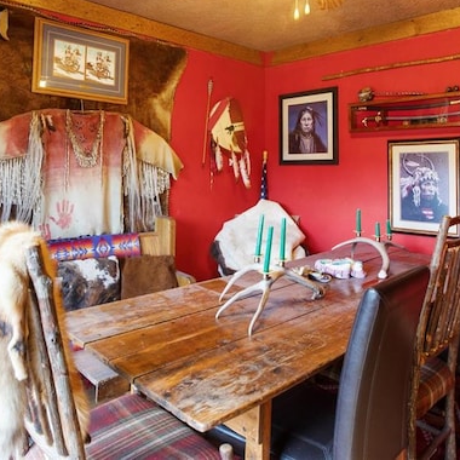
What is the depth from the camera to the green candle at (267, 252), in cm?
154.9
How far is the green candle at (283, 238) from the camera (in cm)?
156.5
